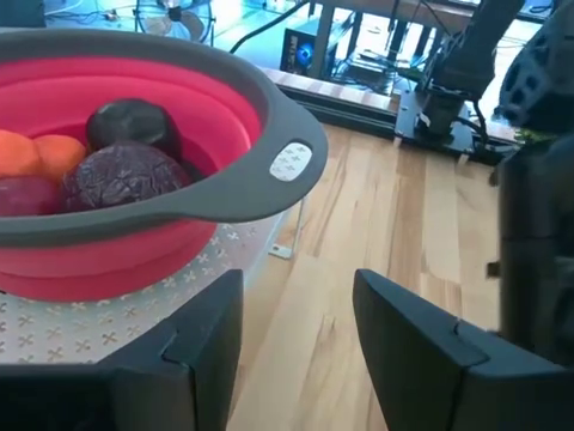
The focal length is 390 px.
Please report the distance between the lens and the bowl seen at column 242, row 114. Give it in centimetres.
22.3cm
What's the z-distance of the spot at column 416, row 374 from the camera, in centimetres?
7.2cm
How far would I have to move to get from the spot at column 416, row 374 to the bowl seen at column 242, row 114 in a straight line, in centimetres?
18.1cm
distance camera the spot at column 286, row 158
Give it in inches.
6.3in
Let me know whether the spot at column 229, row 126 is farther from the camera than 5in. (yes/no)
yes
